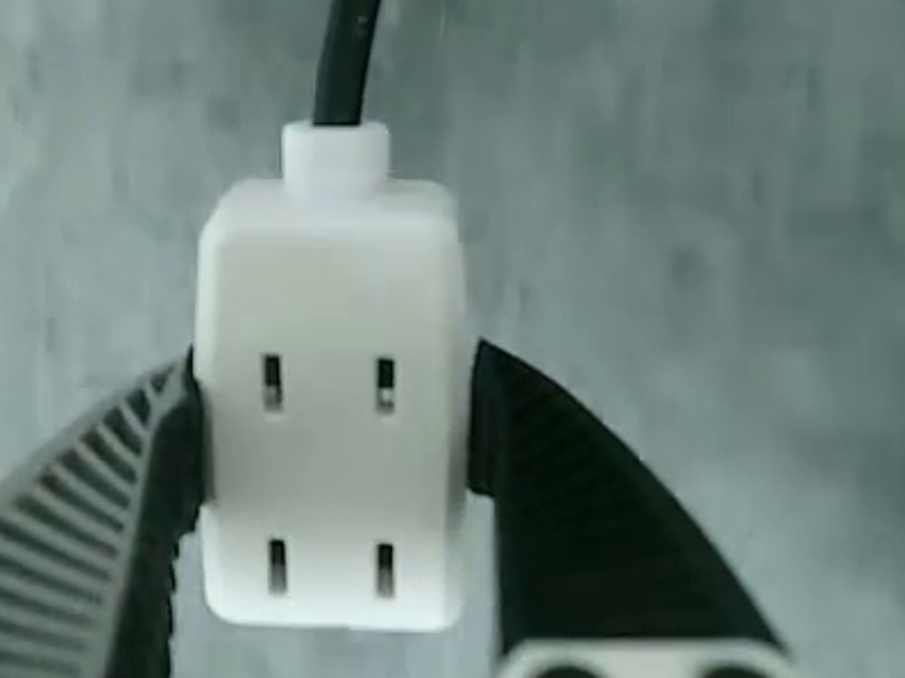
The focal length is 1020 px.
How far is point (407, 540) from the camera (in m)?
0.12
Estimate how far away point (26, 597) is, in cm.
8.6
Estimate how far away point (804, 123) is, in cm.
16.8
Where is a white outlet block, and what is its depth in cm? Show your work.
Position in the image: (332, 320)
Endpoints: (322, 626), (344, 127)
Span in the image = √((344 - 322)² + (626 - 127)²) = 499 px
True span ≈ 5.8 cm
Depth = focal length × true span / span in the image = 1020 × 5.8 / 499 = 11.9 cm
